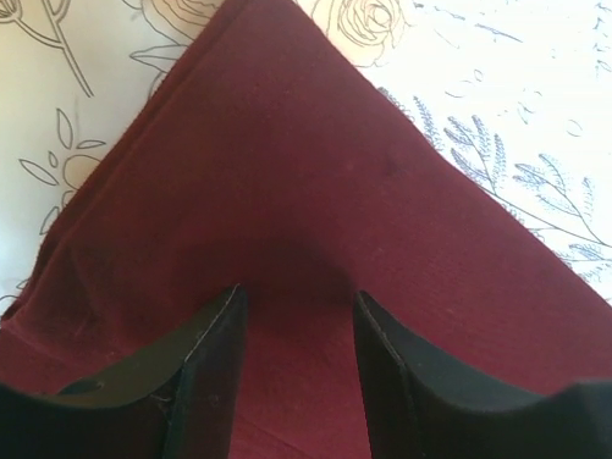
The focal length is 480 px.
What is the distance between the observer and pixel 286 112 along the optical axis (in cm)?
13.3

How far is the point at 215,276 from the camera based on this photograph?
0.147 m

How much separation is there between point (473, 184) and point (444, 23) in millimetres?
48

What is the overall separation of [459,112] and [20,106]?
0.121 m

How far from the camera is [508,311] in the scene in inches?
6.52

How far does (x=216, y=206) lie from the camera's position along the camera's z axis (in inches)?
5.45

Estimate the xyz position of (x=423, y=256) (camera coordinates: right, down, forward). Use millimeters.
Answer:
(38, 9, 154)

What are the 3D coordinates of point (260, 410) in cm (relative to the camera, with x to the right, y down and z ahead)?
(-1.6, 6.3, 16.4)

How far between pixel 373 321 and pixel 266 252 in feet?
0.151

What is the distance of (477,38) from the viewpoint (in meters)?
0.133

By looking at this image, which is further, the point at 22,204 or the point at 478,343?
the point at 478,343

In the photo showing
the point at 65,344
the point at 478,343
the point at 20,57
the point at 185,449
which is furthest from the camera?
the point at 478,343

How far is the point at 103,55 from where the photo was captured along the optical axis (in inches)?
4.85

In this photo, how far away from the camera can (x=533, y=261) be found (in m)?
0.161

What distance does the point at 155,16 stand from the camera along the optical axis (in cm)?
12.2

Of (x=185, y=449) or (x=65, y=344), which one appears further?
(x=65, y=344)

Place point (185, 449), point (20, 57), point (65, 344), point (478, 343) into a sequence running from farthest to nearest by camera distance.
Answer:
point (478, 343)
point (65, 344)
point (20, 57)
point (185, 449)

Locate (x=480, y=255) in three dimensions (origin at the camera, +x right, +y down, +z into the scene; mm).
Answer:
(57, 9, 157)

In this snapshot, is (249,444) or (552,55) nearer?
(552,55)

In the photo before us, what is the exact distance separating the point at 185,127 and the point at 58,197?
0.042 meters

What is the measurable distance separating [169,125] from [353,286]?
74 millimetres

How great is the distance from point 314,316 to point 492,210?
6.6 cm

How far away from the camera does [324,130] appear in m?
0.136
